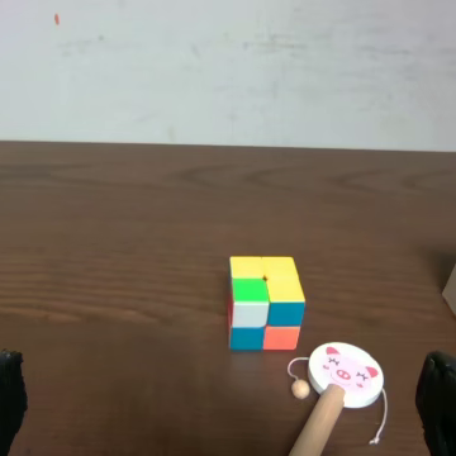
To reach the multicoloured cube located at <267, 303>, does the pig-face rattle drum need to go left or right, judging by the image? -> left
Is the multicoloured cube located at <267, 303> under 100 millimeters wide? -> yes
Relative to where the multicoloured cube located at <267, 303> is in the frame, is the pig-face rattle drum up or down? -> down
